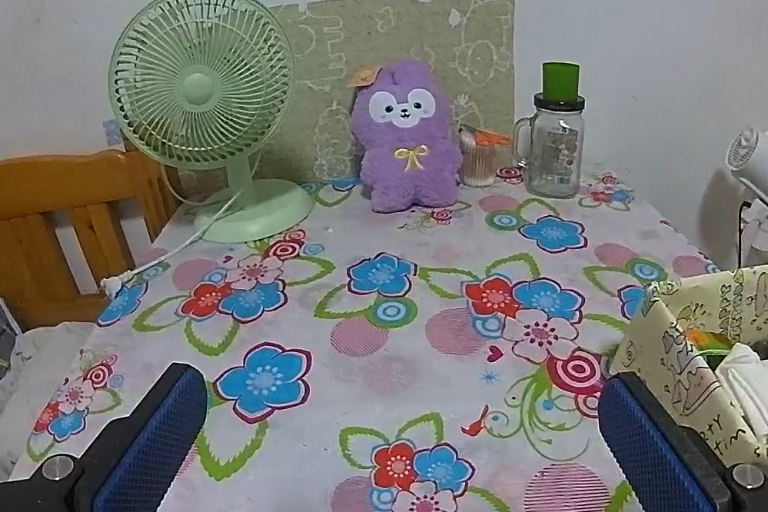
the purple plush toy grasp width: 0.12 metres
